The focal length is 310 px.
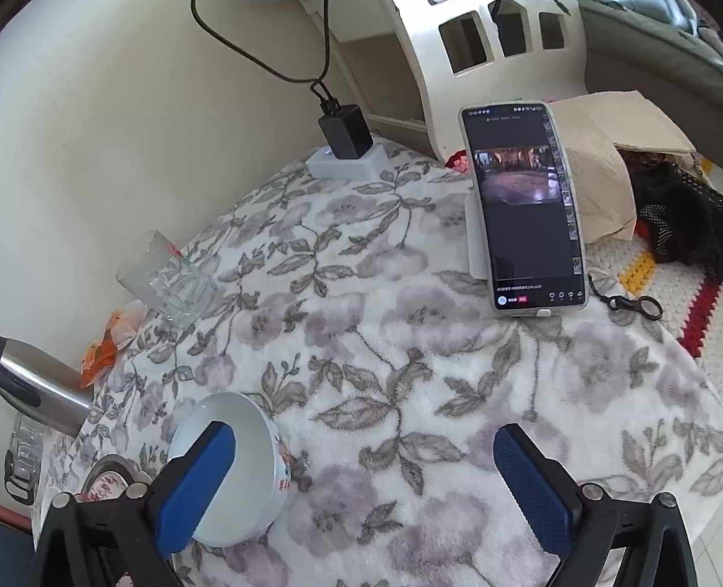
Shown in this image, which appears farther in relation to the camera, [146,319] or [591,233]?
[146,319]

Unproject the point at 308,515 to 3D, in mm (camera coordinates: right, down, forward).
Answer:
(-39, 157, 181)

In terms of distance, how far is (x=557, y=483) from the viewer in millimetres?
61

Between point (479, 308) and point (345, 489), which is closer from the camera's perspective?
point (345, 489)

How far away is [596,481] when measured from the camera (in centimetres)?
12.6

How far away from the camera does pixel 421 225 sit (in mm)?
304

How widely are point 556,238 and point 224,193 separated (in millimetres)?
543

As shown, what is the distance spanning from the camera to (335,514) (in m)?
0.175

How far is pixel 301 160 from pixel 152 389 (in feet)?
1.407

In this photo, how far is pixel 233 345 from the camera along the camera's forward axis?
1.001ft

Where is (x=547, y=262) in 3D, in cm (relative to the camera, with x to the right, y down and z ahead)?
(13.1, -2.5, 19.3)

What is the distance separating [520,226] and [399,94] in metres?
0.487

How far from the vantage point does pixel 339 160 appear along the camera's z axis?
0.394 meters

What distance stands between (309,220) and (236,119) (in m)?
0.283

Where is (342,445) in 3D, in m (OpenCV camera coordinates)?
(-0.014, 0.108, 0.205)

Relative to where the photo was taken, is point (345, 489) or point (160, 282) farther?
point (160, 282)

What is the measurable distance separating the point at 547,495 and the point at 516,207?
19.1 cm

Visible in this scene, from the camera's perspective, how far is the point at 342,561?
0.499ft

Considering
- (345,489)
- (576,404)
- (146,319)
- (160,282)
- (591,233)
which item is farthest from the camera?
(146,319)

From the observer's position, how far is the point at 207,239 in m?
0.482

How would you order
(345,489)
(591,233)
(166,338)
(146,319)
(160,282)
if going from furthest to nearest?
(146,319)
(166,338)
(160,282)
(591,233)
(345,489)

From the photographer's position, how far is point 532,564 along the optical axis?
0.367 ft

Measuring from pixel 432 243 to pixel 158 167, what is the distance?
48.7 cm
